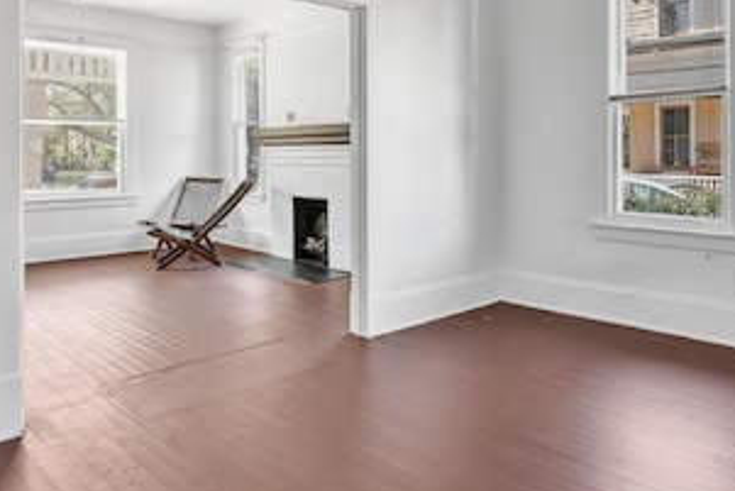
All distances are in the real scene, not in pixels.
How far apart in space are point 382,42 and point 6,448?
9.06 ft

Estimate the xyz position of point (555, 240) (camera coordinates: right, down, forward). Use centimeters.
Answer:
(139, -3, 460)

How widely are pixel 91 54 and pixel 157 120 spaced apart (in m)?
0.98

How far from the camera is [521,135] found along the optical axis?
4.77 meters

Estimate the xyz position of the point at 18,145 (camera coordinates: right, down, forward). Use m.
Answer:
(-1.42, -0.46, 3.11)

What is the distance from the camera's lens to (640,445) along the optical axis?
8.46 ft

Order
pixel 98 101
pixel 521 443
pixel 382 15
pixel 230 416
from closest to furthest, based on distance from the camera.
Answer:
pixel 521 443
pixel 230 416
pixel 382 15
pixel 98 101

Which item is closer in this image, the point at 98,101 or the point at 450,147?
the point at 450,147

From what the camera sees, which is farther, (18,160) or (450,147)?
(450,147)

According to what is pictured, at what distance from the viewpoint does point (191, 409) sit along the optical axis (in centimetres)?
336

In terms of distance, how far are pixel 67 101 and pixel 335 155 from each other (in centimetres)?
316

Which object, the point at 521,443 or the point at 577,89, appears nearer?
the point at 521,443

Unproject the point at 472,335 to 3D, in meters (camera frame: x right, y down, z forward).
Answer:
(0.70, 0.56, 4.22)

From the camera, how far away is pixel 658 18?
377cm

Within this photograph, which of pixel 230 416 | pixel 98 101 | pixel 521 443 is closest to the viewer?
pixel 521 443

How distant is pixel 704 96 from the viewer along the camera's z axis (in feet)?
11.7

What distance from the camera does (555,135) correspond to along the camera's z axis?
14.7ft

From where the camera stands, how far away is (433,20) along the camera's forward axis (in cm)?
443

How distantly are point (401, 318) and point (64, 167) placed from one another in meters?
5.06

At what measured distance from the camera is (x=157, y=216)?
8396 mm

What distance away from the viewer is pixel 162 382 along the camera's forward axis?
3759 mm

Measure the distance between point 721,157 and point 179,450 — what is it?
124 inches

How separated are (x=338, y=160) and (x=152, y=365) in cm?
316
